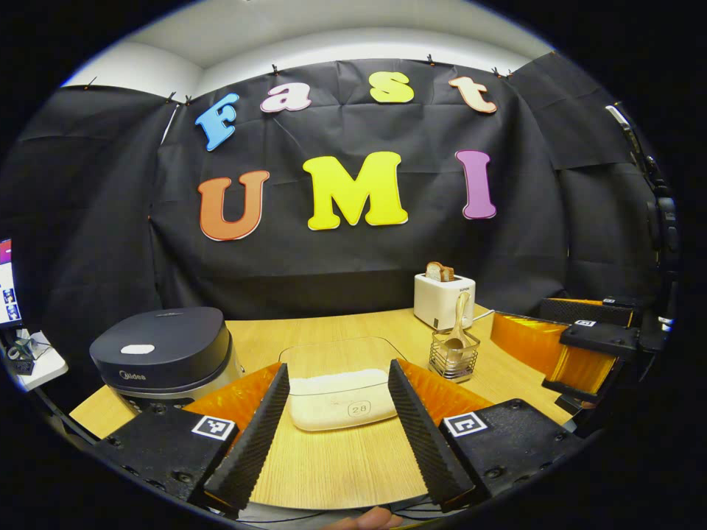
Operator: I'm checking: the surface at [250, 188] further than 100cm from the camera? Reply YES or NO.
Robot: NO.
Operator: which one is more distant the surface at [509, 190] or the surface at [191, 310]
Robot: The surface at [509, 190].
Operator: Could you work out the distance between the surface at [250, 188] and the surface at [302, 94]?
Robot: 52cm.
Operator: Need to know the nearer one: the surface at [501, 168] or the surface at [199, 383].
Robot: The surface at [199, 383].
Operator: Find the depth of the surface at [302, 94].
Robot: 72cm.
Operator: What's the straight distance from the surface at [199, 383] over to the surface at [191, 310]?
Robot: 20cm.
